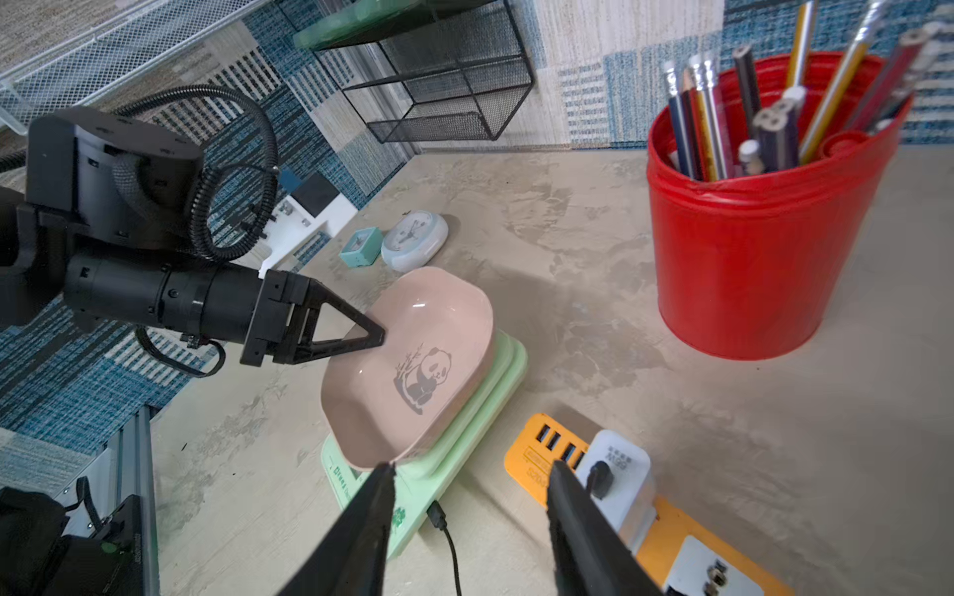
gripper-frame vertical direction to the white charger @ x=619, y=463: down
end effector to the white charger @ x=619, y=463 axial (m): 0.057
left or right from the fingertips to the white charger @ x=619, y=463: right
